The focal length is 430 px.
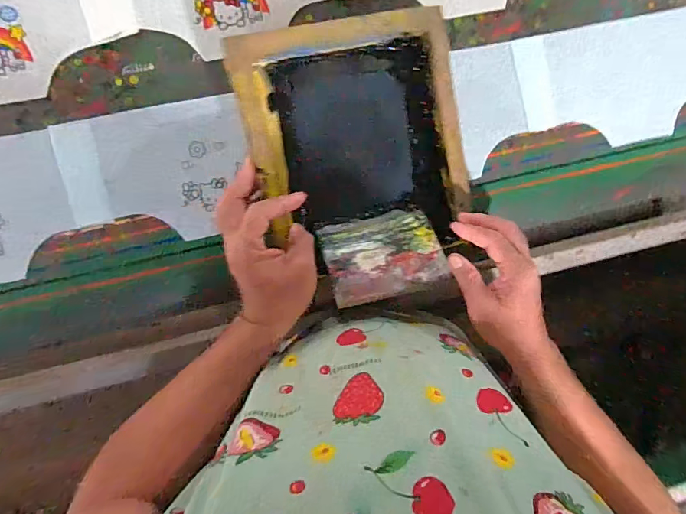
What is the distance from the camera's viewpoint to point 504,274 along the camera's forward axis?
1.369 feet

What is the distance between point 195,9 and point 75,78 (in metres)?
0.151

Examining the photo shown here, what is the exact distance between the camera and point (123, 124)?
1.650 ft

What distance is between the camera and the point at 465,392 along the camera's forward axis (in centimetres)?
37.4

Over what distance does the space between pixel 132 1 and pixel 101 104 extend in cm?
11.7

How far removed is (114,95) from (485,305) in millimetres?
464

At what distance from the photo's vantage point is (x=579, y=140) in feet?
1.715

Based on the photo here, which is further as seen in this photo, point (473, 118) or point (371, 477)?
point (473, 118)

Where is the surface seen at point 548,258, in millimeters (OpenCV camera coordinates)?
(277, 3, 553)

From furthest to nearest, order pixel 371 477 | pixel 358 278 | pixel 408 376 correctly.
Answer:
pixel 358 278 → pixel 408 376 → pixel 371 477

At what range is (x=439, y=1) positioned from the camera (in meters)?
0.504

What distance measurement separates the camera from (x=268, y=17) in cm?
49.8

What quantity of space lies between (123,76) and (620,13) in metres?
0.600

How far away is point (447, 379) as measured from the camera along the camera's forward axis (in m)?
0.384

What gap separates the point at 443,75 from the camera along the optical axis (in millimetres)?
456

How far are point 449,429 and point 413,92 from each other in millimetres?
352

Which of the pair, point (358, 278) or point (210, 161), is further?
point (210, 161)

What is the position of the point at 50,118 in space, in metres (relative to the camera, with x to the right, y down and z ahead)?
(-0.318, -0.152, 0.505)

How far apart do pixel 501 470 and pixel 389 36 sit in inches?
16.24

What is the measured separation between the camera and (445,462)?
308mm

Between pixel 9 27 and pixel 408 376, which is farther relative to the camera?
pixel 9 27

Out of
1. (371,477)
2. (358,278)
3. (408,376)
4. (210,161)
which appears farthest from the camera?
(210,161)

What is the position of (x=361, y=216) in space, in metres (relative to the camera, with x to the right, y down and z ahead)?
(0.024, -0.047, 0.508)
